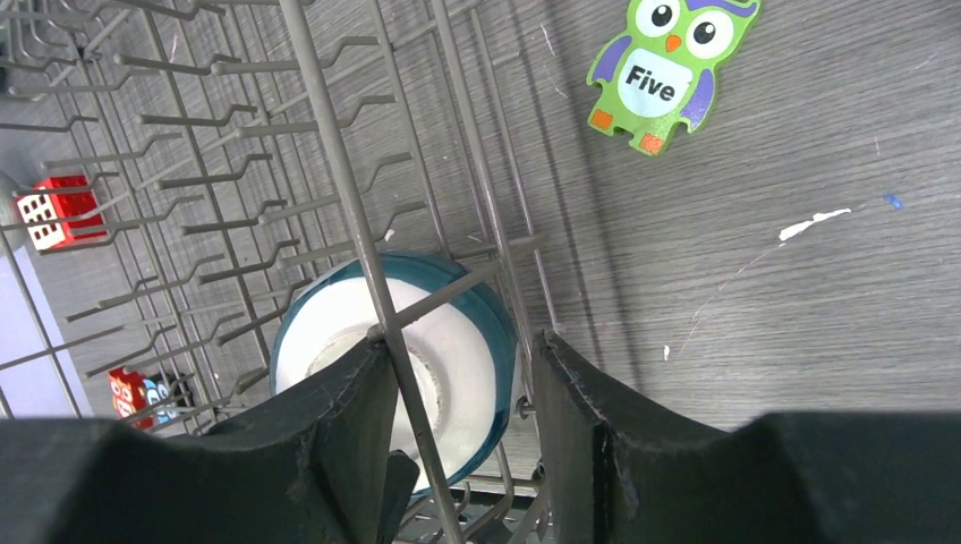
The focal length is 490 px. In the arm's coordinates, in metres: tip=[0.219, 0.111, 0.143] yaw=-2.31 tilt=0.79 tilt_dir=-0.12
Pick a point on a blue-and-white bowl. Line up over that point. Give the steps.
Blue-and-white bowl: at (461, 339)
Going straight down, the gripper lands at: (594, 256)
Error right in the image ~ -0.014 m
Error up in the image ~ -0.011 m
Image right, in the arm's axes = (cos(yaw), sin(yaw)) = (cos(-2.31), sin(-2.31)) = (-0.674, -0.739)
Image up, in the arm's axes = (-sin(yaw), cos(yaw)) = (0.739, -0.674)
Move = error right * image right + error up * image up = -0.014 * (-0.674, -0.739) + (-0.011) * (0.739, -0.674) = (0.001, 0.018) m
New position = tip + move = (0.219, 0.111) + (0.001, 0.018) = (0.220, 0.129) m
Length of the move = sqrt(0.001**2 + 0.018**2) = 0.018 m
Already lined up (within 0.02 m)? 0.018 < 0.02, so yes
